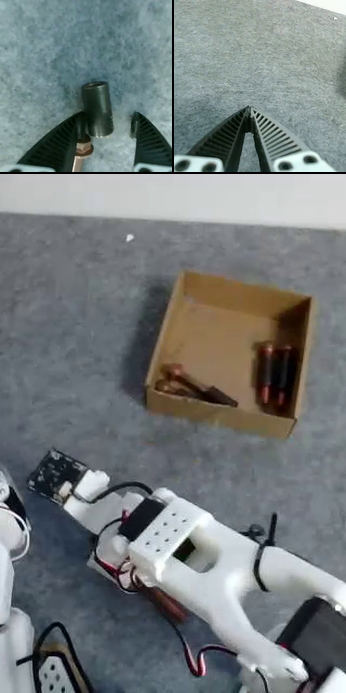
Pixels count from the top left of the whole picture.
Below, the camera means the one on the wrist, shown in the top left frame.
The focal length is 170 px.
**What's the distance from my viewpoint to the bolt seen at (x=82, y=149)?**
110 mm

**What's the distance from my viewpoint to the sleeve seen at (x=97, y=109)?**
105 mm

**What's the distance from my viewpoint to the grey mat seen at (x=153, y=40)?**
111 mm

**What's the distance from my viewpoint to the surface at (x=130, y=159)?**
129 mm

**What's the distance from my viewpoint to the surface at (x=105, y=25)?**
111 mm

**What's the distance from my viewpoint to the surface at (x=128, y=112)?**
122 mm

